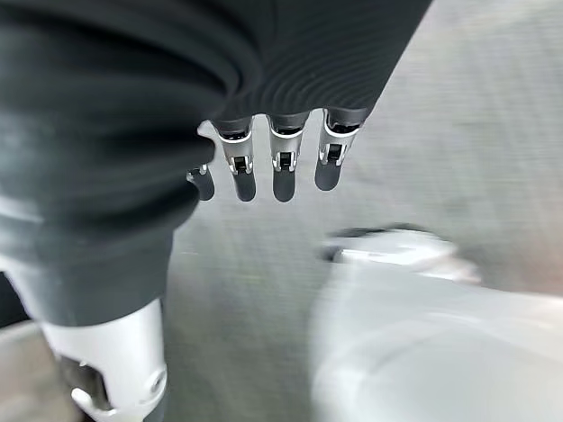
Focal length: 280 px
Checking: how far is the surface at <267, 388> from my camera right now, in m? approx. 0.687m
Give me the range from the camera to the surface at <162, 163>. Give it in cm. approx. 5.5cm
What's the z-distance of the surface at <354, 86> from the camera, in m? approx. 0.091m
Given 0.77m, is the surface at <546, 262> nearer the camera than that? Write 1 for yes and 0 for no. 1
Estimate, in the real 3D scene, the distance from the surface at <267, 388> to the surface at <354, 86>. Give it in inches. approx. 30.2in
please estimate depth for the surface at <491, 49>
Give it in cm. approx. 54.2cm
